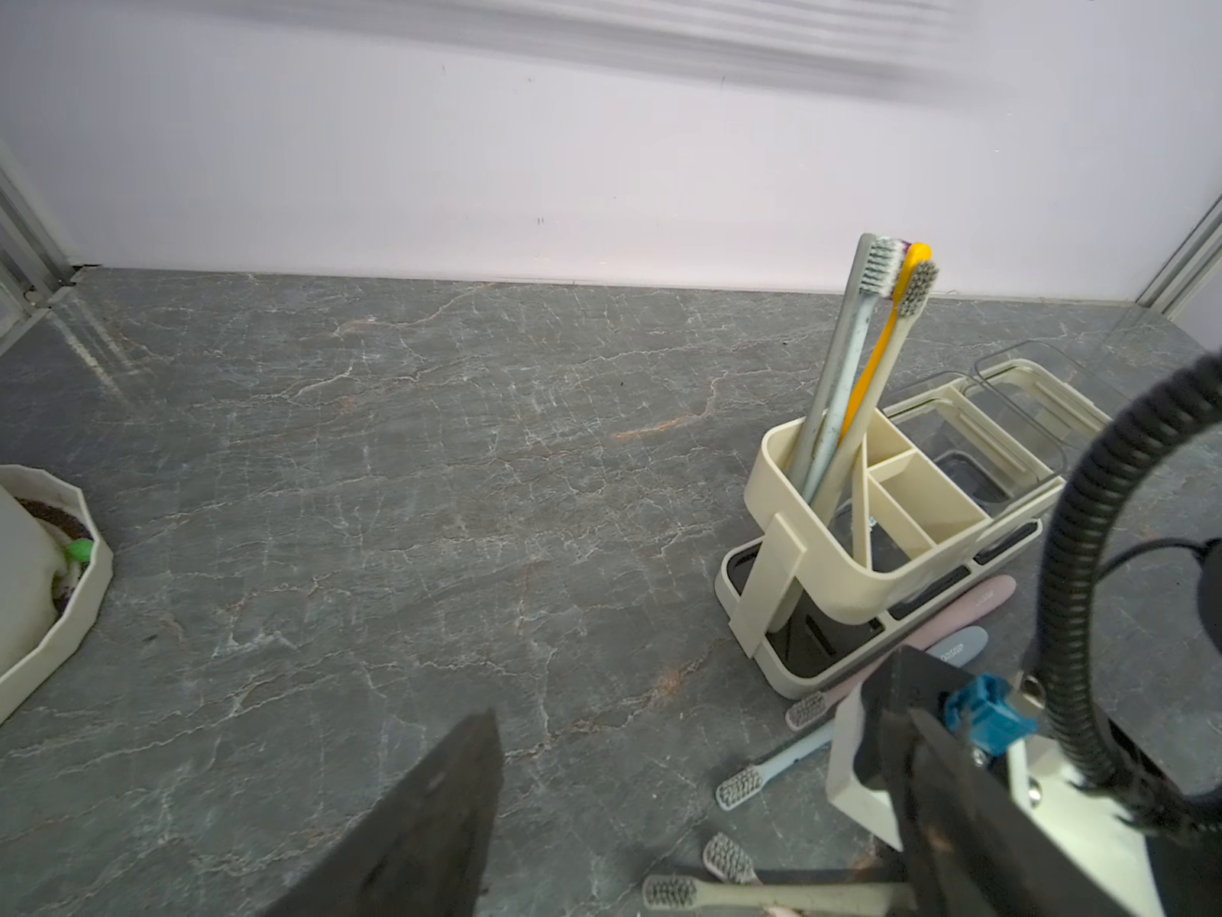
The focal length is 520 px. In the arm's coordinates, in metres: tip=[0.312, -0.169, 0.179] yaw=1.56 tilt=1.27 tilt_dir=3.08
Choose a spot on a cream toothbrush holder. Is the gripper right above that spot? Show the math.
Cream toothbrush holder: at (840, 556)
Spot straight below the gripper: (620, 893)
Offset right in the image: about 0.068 m
Offset up in the image: about 0.081 m
Image right, in the arm's axes = (cos(yaw), sin(yaw)) = (cos(1.56), sin(1.56)) = (0.011, 1.000)
Image up, in the arm's axes = (-sin(yaw), cos(yaw)) = (-1.000, 0.011)
Move = offset right * image right + offset up * image up = 0.068 * (0.011, 1.000) + 0.081 * (-1.000, 0.011) = (-0.080, 0.069) m
New position = tip + move = (0.312, -0.169) + (-0.080, 0.069) = (0.232, -0.100) m
Distance to move = sqrt((-0.080)^2 + 0.069^2) = 0.106 m
Lined up (within 0.02 m)? 0.106 >= 0.02, so no
